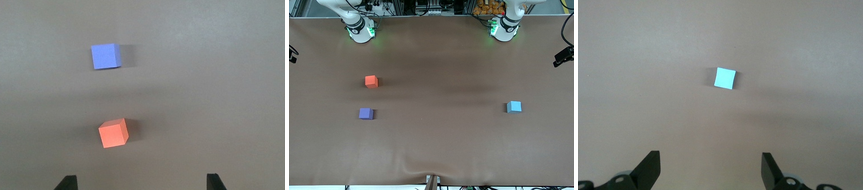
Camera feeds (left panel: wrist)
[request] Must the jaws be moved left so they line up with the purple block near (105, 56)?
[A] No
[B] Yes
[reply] B
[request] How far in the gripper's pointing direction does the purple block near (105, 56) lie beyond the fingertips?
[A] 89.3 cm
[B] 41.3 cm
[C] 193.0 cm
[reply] B
